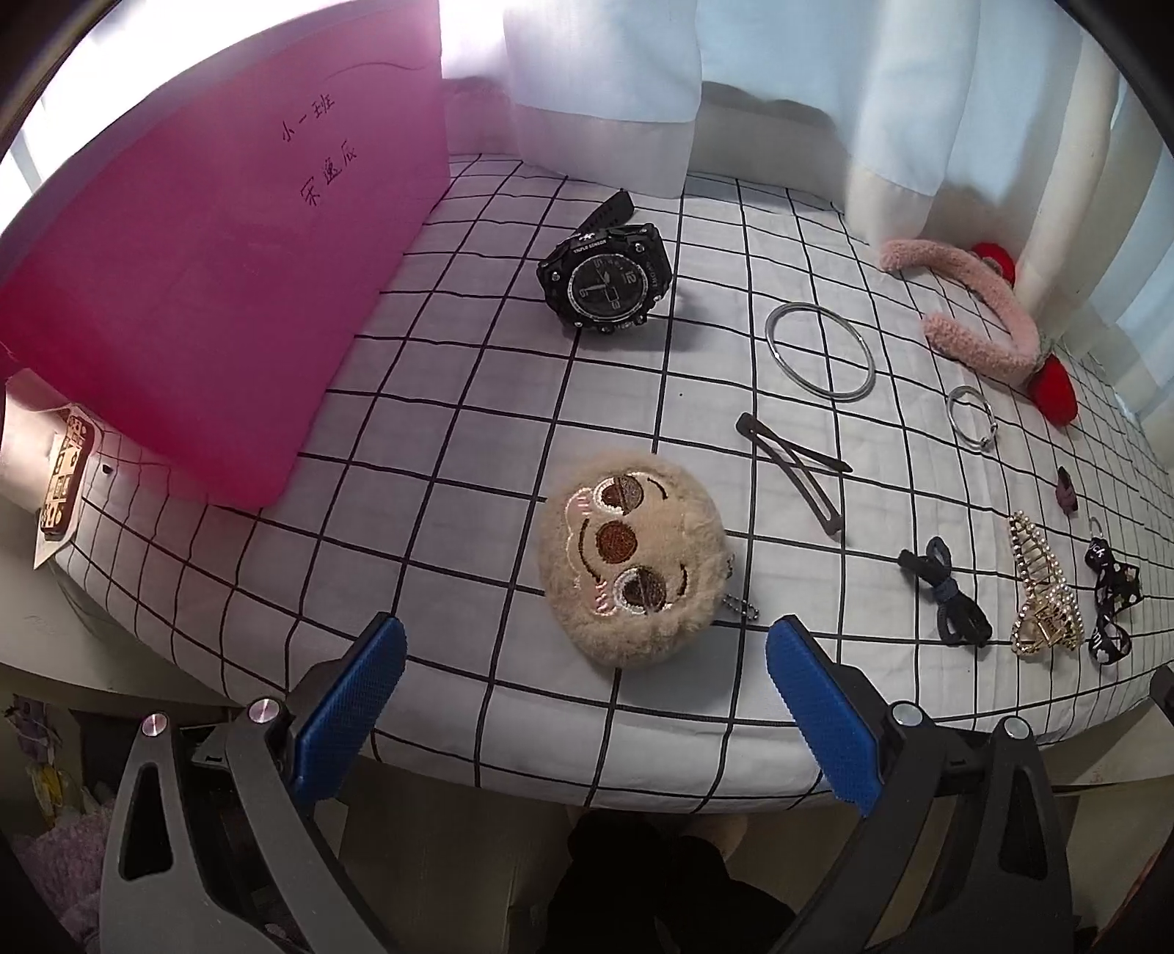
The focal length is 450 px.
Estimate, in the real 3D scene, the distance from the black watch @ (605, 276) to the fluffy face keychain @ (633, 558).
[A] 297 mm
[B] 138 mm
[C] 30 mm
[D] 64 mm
B
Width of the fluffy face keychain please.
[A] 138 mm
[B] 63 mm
B
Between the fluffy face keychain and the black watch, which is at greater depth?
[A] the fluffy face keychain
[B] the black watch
B
